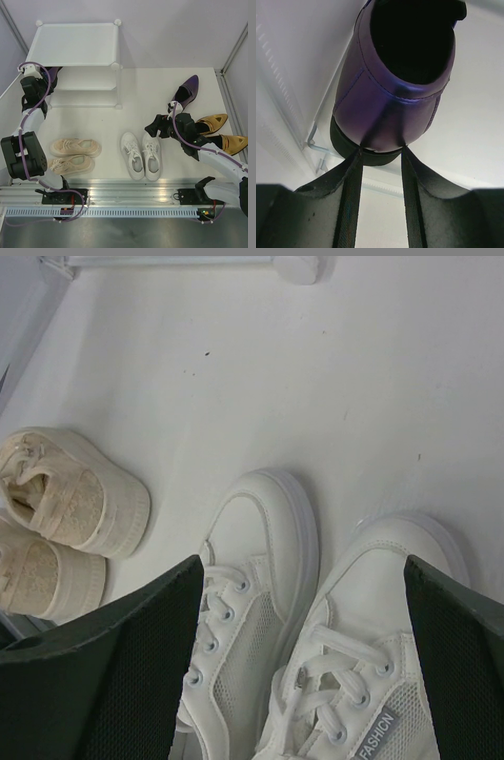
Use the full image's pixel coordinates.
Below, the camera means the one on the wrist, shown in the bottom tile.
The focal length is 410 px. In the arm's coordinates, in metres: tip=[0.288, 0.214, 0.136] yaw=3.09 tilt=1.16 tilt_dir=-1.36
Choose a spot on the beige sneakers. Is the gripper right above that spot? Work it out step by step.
Beige sneakers: pixel (73, 497)
Spot straight below the gripper: (381, 576)
Gap right in the picture ≈ -0.259 m
Gap up in the picture ≈ 0.072 m
Picture right, in the arm's axes = (cos(yaw), sin(yaw)) = (cos(3.09), sin(3.09)) = (-0.999, 0.052)
Picture up, in the arm's axes = (-sin(yaw), cos(yaw)) = (-0.052, -0.999)
Move = gap right × picture right + gap up × picture up = -0.259 × (-0.999, 0.052) + 0.072 × (-0.052, -0.999) = (0.255, -0.085) m
Goal = tip + move = (0.288, 0.214) + (0.255, -0.085) = (0.543, 0.129) m
Length of the move = √(0.255² + (-0.085)²) = 0.269 m
Lined up (within 0.02 m)? 0.269 ≥ 0.02, so no
